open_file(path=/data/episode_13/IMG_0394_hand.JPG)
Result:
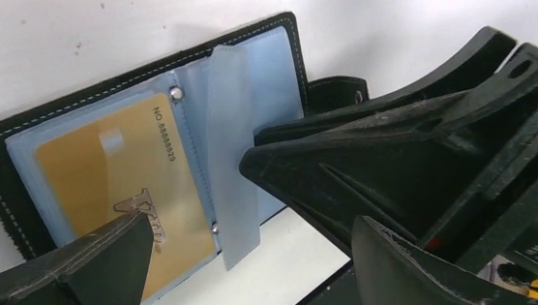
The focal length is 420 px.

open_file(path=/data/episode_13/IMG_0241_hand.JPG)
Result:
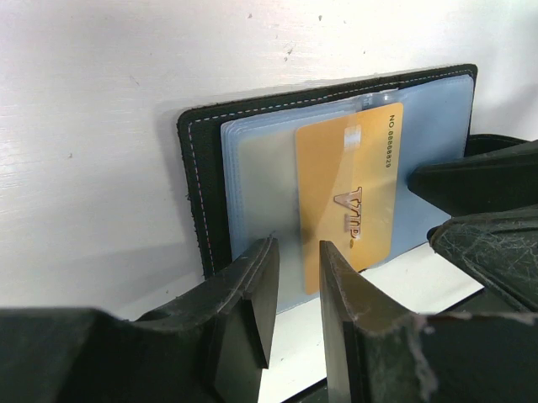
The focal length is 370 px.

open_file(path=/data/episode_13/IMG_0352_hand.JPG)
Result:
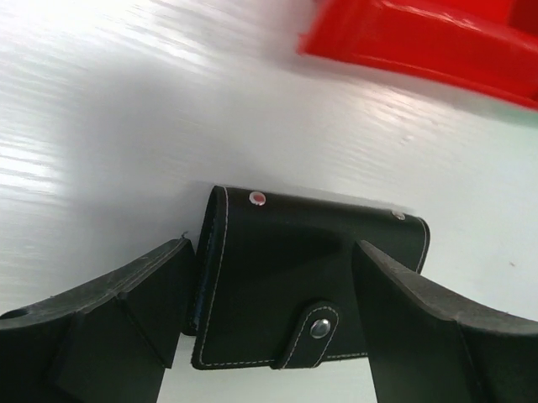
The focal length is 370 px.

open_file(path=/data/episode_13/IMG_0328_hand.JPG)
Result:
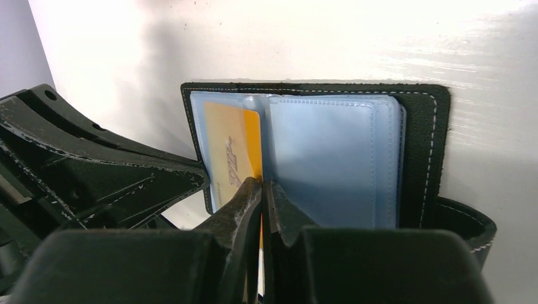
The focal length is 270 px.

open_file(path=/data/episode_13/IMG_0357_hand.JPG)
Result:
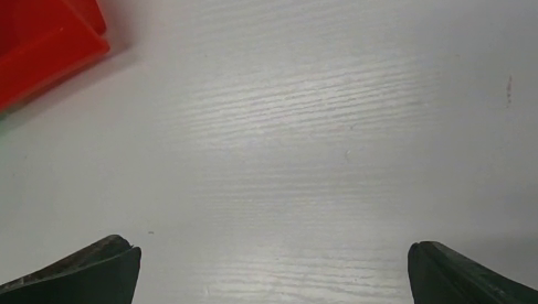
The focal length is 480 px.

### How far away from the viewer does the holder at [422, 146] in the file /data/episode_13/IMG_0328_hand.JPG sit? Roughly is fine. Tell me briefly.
Maybe 98 mm.

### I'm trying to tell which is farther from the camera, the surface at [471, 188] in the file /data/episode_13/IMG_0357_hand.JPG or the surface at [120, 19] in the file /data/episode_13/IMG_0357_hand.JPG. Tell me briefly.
The surface at [120, 19] in the file /data/episode_13/IMG_0357_hand.JPG lies farther out.

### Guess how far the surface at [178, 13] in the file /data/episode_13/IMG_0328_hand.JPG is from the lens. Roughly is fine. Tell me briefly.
About 178 mm.

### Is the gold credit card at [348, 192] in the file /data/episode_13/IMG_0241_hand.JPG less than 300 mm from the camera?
yep

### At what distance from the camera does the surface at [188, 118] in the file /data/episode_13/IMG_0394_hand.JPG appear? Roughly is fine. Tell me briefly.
It's 185 mm away.

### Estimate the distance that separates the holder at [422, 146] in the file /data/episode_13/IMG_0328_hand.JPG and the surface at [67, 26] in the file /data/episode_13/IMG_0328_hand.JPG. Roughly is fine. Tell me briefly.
427 mm or so.

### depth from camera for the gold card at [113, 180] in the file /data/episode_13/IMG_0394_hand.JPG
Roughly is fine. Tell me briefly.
Somewhere near 164 mm.

